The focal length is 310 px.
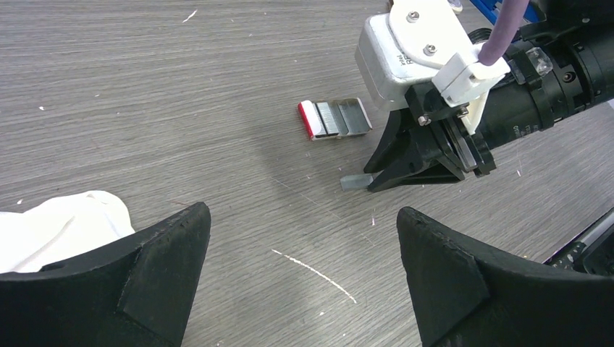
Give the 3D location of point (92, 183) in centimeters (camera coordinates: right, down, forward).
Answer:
(-15.2, 0.5, 21.9)

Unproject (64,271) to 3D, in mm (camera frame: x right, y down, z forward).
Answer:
(-55, 22, 70)

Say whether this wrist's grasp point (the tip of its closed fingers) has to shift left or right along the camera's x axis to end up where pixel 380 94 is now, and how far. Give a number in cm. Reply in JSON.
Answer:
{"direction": "right", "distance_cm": 3.7}

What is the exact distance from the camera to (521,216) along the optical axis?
35.5 centimetres

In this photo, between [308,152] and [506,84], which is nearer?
[506,84]

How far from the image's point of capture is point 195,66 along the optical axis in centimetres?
28.8

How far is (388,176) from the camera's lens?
256 millimetres

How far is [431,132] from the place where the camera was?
180 mm

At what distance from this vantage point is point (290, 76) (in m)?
0.323

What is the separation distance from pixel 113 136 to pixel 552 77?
294 mm

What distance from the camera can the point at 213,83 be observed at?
0.288 m

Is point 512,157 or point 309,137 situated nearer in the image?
point 309,137

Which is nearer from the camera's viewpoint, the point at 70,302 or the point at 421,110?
the point at 70,302

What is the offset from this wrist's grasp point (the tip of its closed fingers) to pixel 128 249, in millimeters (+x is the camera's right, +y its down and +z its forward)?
(-48, 3, -61)

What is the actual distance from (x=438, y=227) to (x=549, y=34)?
0.475ft

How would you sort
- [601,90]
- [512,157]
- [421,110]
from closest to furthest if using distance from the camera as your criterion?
[421,110]
[601,90]
[512,157]

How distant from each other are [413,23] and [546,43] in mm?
98

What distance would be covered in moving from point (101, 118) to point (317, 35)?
243 mm

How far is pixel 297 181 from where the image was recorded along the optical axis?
10.85 inches

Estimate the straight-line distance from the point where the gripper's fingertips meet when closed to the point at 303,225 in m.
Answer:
0.113

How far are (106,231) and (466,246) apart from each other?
20.4 centimetres

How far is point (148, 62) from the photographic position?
0.899 feet

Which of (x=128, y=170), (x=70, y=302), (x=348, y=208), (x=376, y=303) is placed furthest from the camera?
(x=348, y=208)

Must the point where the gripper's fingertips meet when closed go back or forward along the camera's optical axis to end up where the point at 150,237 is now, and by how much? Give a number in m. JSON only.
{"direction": "back", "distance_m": 0.051}

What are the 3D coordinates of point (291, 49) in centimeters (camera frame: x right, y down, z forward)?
(-1.7, -13.8, 34.0)

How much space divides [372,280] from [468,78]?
193 millimetres

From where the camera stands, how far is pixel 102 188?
220mm
